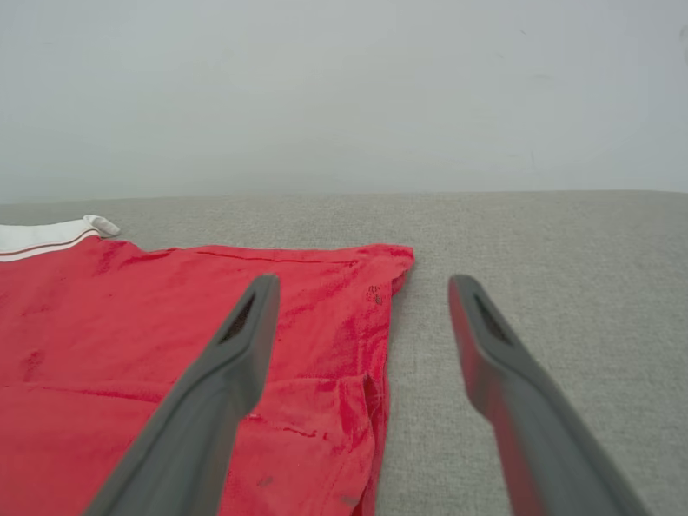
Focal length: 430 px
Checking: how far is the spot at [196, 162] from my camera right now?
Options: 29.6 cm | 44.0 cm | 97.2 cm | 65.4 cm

65.4 cm

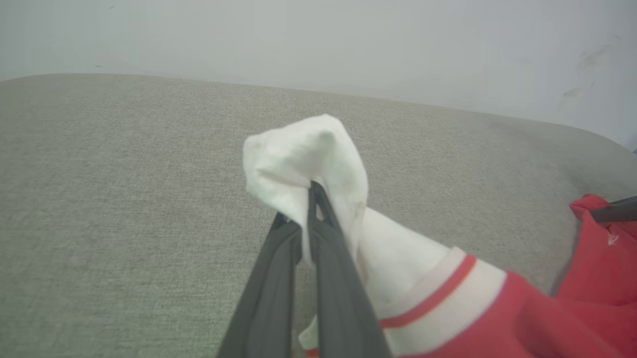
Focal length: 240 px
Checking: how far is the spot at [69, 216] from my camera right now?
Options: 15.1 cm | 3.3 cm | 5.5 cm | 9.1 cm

15.1 cm

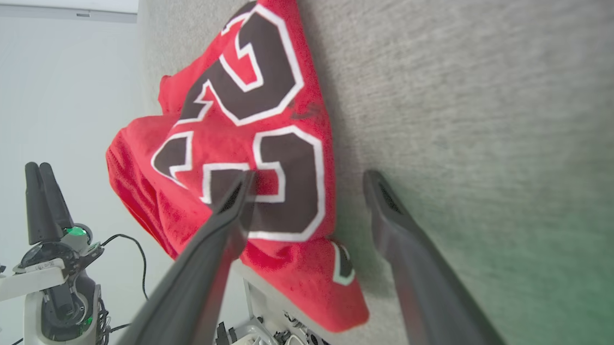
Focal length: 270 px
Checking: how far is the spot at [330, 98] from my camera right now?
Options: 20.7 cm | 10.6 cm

10.6 cm

